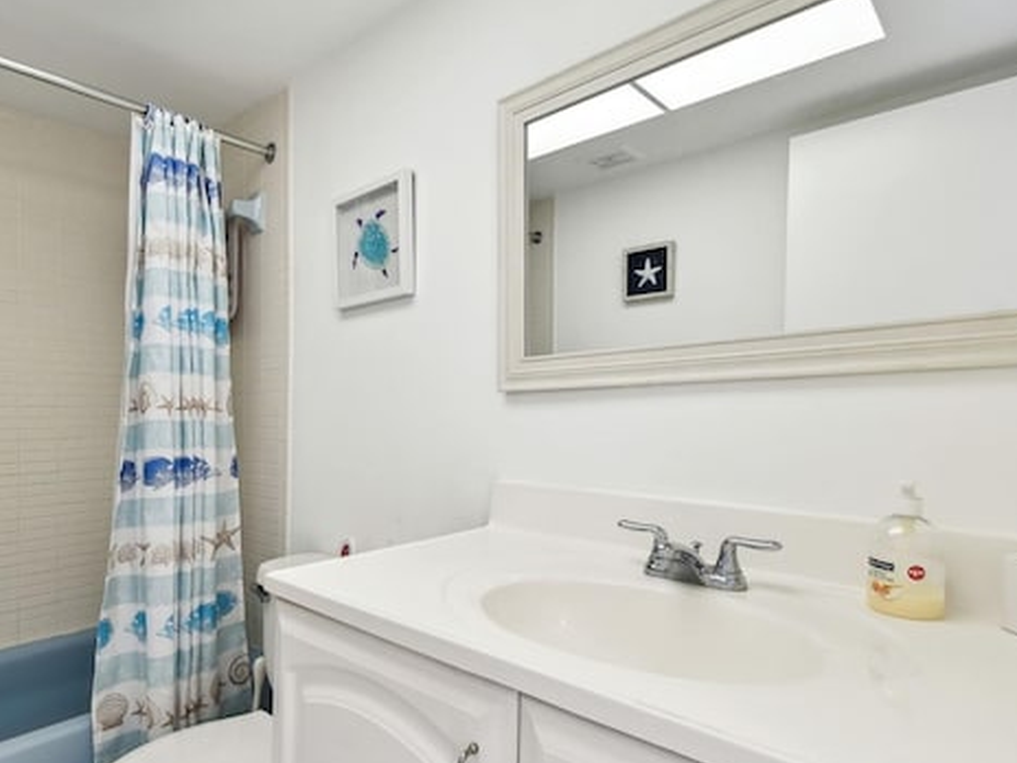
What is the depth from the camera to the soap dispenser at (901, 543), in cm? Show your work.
Opposite edges: (908, 483), (908, 619)
Actual size parallel to the image plane ≈ 17.3 cm
Size in the image = 619 - 483 = 136 px
Focal length ≈ 570 px
Depth = focal length * actual size / size in the image = 570 * 17.3 / 136 = 72.5 cm
